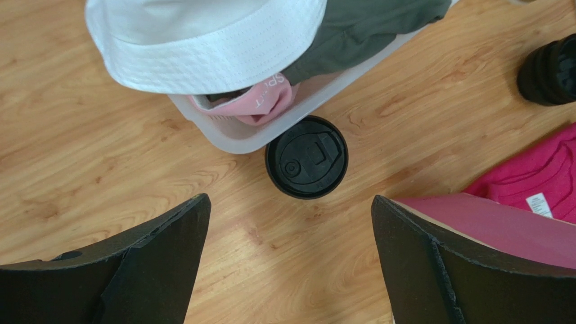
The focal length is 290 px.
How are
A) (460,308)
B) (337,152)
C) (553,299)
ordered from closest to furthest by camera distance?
(553,299)
(460,308)
(337,152)

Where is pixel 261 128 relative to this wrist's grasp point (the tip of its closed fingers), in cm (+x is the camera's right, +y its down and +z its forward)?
(-3.0, -5.6, 14.9)

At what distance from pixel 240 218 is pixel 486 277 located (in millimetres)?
352

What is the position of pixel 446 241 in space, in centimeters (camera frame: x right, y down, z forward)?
(4.6, 2.3, 8.7)

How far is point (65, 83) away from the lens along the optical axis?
0.362 meters

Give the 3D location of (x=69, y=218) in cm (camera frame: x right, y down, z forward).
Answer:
(-28.2, 6.7, 36.5)

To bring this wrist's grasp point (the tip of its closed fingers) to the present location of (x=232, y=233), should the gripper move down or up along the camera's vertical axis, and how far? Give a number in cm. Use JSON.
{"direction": "down", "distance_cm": 7.3}

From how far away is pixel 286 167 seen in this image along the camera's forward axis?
296 millimetres

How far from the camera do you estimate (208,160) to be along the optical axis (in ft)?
1.266

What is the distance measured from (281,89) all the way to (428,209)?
0.228 meters

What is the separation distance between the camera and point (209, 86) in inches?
10.26

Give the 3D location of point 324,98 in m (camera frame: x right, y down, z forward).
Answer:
(0.033, -0.067, 0.297)

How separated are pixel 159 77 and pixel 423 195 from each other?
1.219 ft

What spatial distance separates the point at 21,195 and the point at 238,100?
0.316 metres

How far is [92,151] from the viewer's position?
0.367 m

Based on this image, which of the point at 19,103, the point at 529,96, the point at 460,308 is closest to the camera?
the point at 460,308

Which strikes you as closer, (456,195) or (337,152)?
(337,152)

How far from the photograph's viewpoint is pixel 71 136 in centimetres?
36.4

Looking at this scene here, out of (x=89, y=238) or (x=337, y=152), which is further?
(x=89, y=238)

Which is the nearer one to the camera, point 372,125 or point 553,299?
point 553,299

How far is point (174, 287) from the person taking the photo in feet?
0.341

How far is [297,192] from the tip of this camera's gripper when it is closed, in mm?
155

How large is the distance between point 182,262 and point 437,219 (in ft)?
0.937

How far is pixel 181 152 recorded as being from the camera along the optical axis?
0.381 metres

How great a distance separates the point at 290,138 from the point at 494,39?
1.227 feet

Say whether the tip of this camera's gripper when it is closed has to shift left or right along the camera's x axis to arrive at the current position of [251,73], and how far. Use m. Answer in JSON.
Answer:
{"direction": "left", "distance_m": 0.035}

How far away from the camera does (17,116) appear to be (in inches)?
14.01
